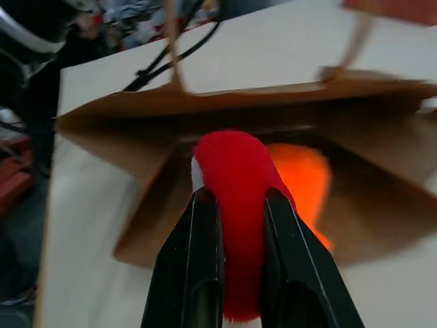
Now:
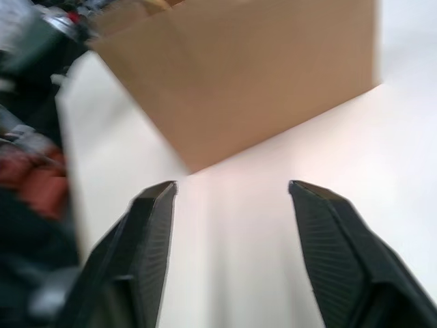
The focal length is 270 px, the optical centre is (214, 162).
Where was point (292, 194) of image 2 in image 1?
on the gripper
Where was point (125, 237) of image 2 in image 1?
on the gripper
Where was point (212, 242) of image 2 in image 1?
out of view
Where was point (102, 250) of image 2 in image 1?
on the gripper
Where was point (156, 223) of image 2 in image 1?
on the gripper
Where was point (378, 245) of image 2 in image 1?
on the gripper
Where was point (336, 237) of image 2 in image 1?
on the gripper
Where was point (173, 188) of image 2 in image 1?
on the gripper
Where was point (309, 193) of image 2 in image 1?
on the gripper
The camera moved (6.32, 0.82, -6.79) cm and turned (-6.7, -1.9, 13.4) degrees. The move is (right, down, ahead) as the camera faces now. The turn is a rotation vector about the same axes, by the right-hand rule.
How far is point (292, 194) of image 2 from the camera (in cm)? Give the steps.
Same point in image 1: it moves with the camera, so can't triangulate
Depth by eye: about 10.3 cm
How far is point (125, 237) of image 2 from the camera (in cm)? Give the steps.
Same point in image 1: it moves with the camera, so can't triangulate
Depth by eye: about 6.3 cm
